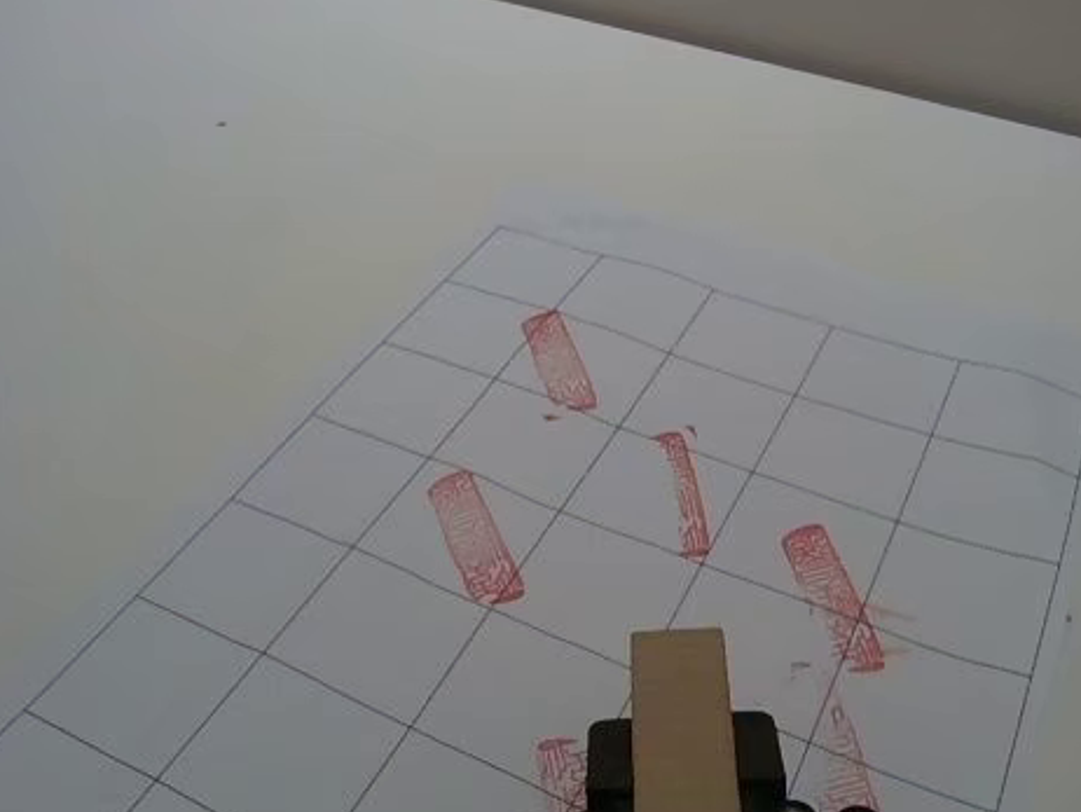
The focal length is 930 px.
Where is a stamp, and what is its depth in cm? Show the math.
Position in the image: (684, 757)
Edge pixels: (630, 780), (740, 776)
Size in the image = sqrt((740 - 630)**2 + (780 - 776)**2) = 110 px
True size ~ 1.8 cm
Depth = focal length * true size / size in the image = 930 * 1.8 / 110 = 15.2 cm
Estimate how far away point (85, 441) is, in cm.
24.3
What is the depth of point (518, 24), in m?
0.356
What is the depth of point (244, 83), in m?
0.334
